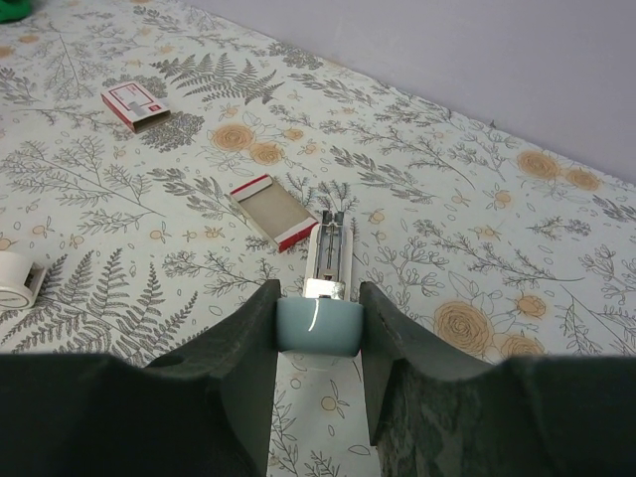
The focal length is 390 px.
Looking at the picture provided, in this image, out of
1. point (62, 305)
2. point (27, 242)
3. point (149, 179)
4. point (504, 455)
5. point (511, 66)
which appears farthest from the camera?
point (511, 66)

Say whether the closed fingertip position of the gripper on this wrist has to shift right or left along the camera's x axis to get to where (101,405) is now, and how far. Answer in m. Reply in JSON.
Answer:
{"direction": "left", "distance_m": 0.019}

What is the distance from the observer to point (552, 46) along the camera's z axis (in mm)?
330

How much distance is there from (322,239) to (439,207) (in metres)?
0.206

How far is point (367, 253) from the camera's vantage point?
292 millimetres

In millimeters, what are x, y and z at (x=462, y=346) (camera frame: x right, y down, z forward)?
(91, 67, 250)

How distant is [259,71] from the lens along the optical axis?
0.445 meters

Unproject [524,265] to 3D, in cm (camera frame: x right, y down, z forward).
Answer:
(15.3, 1.7, 29.2)

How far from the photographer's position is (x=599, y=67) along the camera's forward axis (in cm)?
32.0

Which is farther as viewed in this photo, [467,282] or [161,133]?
[161,133]

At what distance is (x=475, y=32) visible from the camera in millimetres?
358

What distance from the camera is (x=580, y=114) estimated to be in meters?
0.351

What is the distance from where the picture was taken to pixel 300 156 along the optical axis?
14.04 inches

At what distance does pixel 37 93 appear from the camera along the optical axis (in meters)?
0.397

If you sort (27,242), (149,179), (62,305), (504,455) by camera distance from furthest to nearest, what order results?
(149,179)
(27,242)
(62,305)
(504,455)

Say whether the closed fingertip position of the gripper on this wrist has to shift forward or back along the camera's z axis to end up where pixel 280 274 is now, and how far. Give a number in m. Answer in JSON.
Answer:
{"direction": "forward", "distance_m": 0.128}

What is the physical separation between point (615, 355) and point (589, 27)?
0.829ft

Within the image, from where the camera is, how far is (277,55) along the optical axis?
1.541 ft

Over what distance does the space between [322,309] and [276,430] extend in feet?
0.412

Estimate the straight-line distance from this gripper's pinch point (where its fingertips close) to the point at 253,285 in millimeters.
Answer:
130

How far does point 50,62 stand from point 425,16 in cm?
41.4

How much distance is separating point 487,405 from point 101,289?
0.278 metres

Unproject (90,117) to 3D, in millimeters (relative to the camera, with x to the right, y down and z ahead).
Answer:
(-226, -123, 378)

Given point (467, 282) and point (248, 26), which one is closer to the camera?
point (467, 282)

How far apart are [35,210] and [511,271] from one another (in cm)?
37.0

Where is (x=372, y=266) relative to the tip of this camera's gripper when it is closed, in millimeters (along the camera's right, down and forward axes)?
(38, -1, 136)

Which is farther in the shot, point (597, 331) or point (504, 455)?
point (597, 331)
